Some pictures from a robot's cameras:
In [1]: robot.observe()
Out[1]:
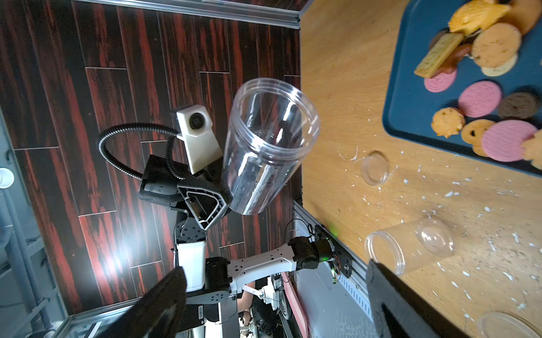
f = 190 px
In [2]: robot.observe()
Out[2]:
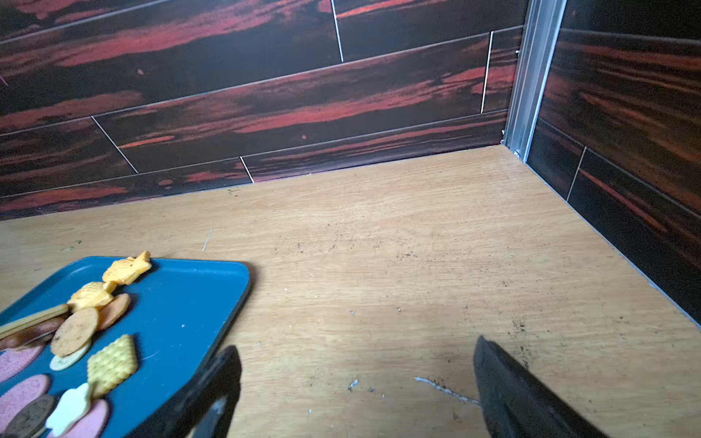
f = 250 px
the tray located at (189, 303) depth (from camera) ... 266 millimeters
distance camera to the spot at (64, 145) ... 483 millimeters
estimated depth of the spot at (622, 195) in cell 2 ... 278 millimeters
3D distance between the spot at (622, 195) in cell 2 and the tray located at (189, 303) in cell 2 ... 496 millimeters
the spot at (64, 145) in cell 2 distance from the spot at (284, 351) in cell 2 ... 629 millimeters
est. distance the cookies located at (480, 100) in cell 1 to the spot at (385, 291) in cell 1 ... 309 millimeters
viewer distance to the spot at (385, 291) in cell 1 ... 81 millimeters
